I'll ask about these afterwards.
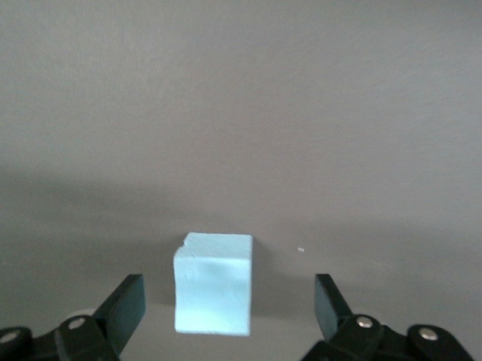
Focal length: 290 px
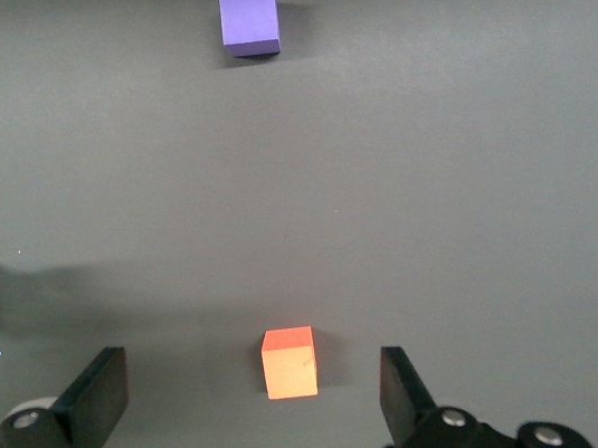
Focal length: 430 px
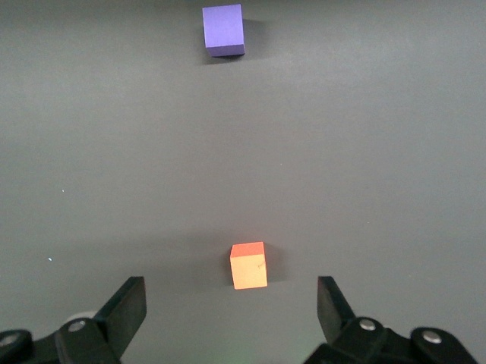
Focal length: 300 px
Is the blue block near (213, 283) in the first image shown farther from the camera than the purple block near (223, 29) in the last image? no
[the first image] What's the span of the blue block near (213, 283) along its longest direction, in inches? about 3.2 inches
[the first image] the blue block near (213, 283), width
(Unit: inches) about 2.3 inches
